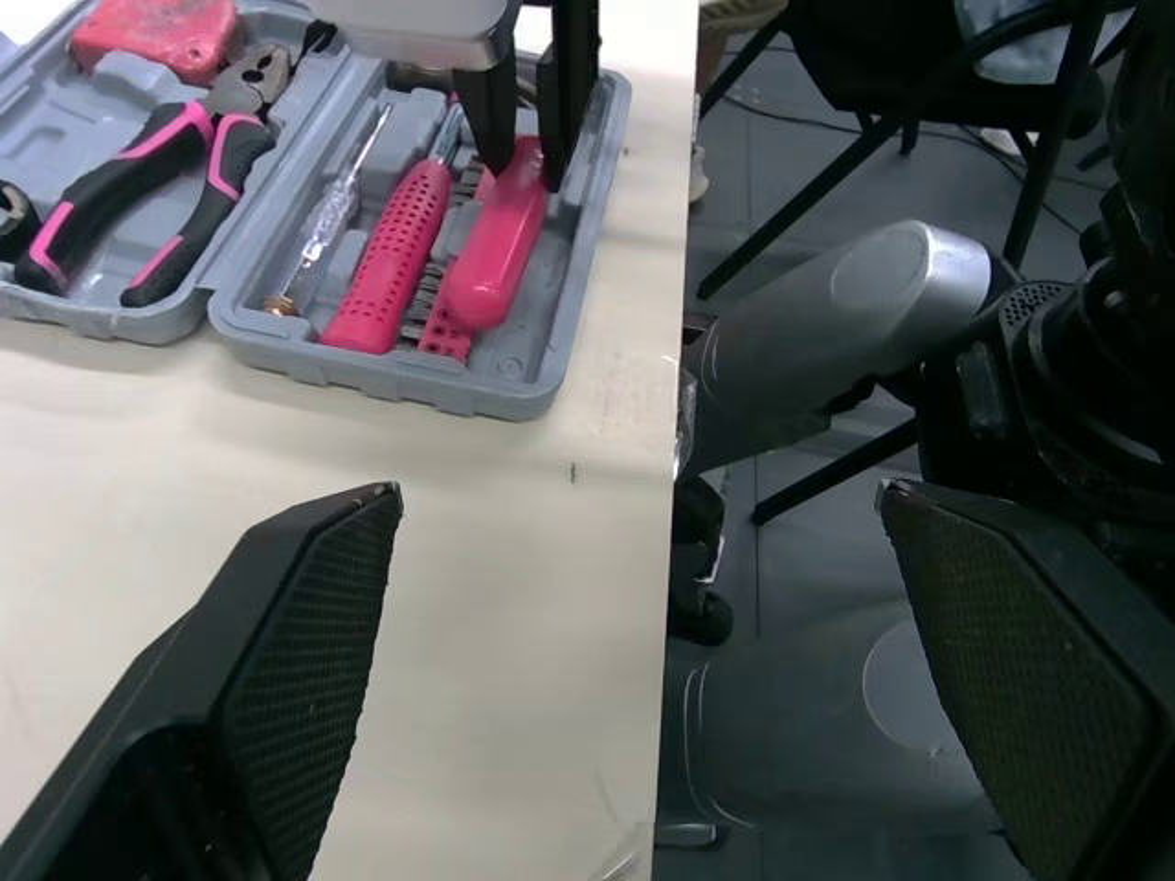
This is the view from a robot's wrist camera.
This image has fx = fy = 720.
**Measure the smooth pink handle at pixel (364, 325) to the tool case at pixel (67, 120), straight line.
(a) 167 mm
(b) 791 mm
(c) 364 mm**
a

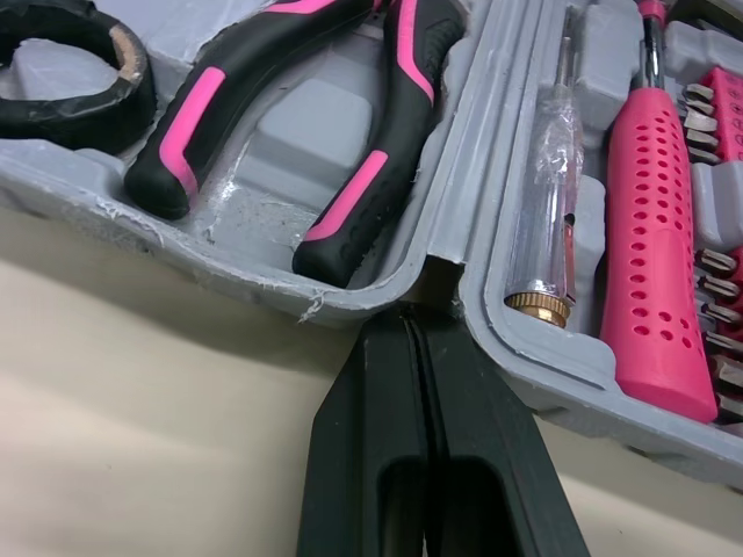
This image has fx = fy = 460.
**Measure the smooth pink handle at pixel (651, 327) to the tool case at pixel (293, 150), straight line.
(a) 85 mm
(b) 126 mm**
a

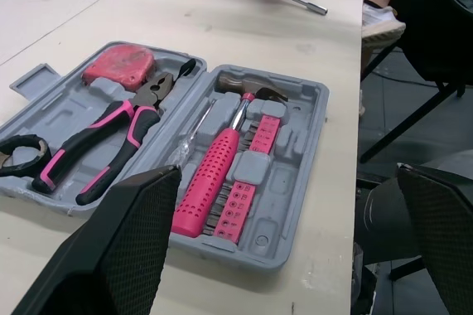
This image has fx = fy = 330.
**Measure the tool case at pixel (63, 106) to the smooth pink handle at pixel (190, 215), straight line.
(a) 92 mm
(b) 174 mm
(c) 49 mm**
b

